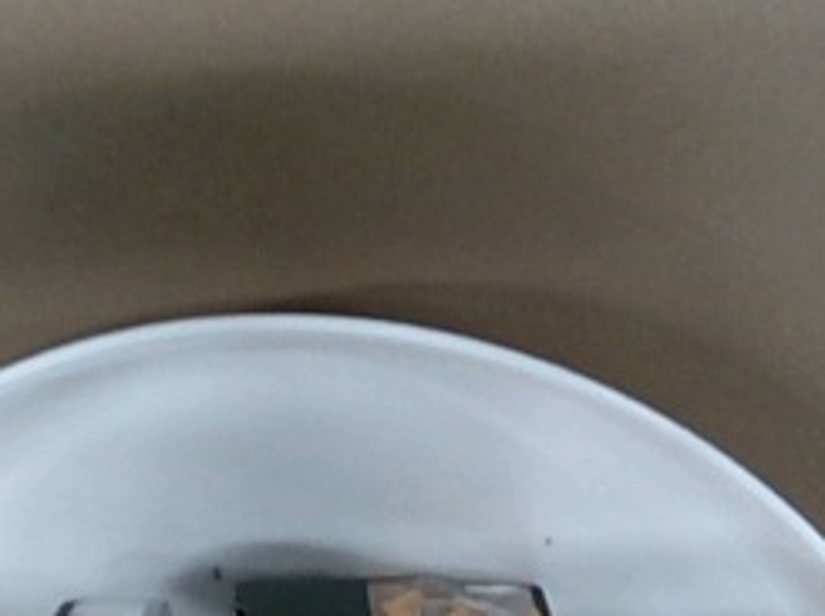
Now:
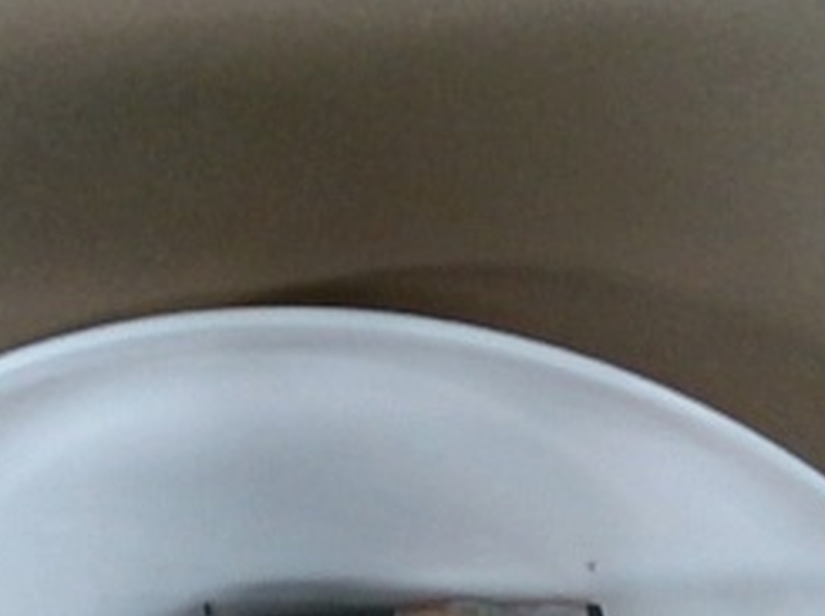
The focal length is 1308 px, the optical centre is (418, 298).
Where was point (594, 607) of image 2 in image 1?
[536, 588]
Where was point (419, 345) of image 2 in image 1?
[402, 351]
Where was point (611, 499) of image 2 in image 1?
[562, 485]
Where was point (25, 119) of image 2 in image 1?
[67, 146]
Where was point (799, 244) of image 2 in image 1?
[728, 271]
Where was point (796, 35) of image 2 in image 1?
[729, 96]
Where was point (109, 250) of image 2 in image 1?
[137, 261]
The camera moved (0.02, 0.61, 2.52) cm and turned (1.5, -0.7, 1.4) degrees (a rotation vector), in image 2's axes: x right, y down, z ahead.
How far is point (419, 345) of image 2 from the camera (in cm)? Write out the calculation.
Same point in image 1: (402, 351)
Lens distortion: small
With the camera's turn undone = (402, 351) rotated by (-1.5, 0.7, -1.4) degrees = (420, 386)
Disparity in y = 386 − 345 = 41 px
Pixels from centre = 386 − 298 = 88 px
Depth = (focal length × move down − pixels from centre × move ahead) / disparity = (1308 × 0.61 − 88 × 2.52) / 41 = (797.88 − 221.76) / 41 = 576.12 / 41 = 14.1 cm
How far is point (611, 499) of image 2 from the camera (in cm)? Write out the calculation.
Same point in image 1: (562, 485)
Lens distortion: small
With the camera's turn undone = (562, 485) rotated by (-1.5, 0.7, -1.4) degrees = (584, 517)
Disparity in x = 584 − 611 = -27 px
Pixels from centre = 584 − 418 = 166 px
Depth = (focal length × move right − pixels from centre × move ahead) / disparity = (1308 × 0.02 − 166 × 2.52) / (-27) = (26.16 − 418.32) / (-27) = -392.16 / (-27) = 14.5 cm
